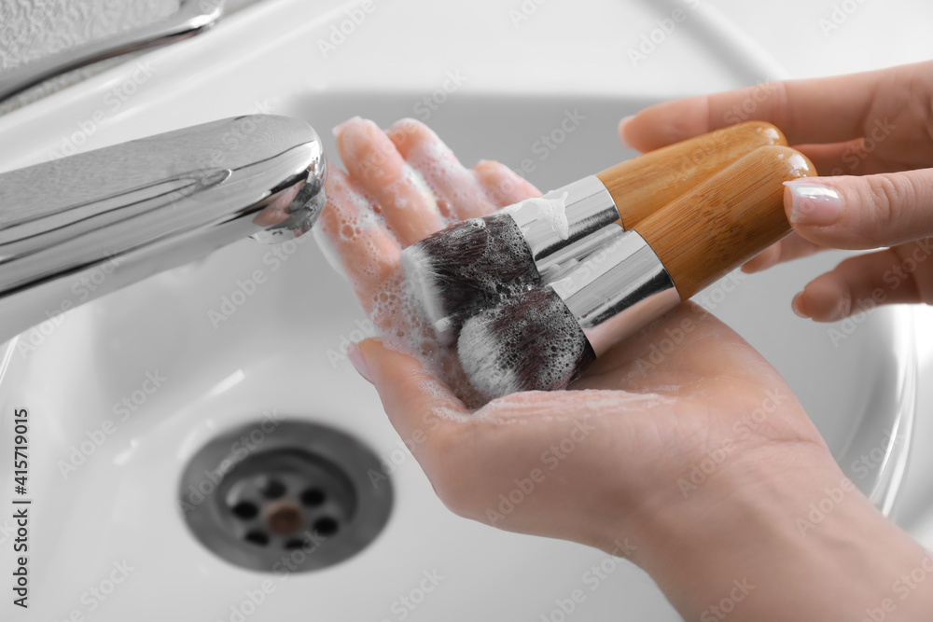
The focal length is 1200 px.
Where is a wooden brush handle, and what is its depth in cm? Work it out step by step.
Pixel: (680, 168)
Edges: (613, 198), (773, 127)
Apparent size = √((773 - 613)² + (198 - 127)²) = 175 px
Real size ≈ 5.4 cm
Depth = focal length · real size / apparent size = 1200 · 5.4 / 175 = 37.0 cm
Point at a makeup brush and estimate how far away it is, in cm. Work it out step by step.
Pixel: (561, 225)
Edges: (415, 297), (773, 127)
Apparent size = √((773 - 415)² + (297 - 127)²) = 396 px
Real size ≈ 11.8 cm
Depth = focal length · real size / apparent size = 1200 · 11.8 / 396 = 35.8 cm
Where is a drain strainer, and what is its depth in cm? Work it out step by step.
Pixel: (284, 496)
Edges: (179, 494), (390, 498)
Apparent size = √((390 - 179)² + (498 - 494)²) = 211 px
Real size ≈ 7.1 cm
Depth = focal length · real size / apparent size = 1200 · 7.1 / 211 = 40.4 cm
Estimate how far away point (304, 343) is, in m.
0.443
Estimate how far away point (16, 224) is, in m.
0.247
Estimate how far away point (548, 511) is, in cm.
31.7
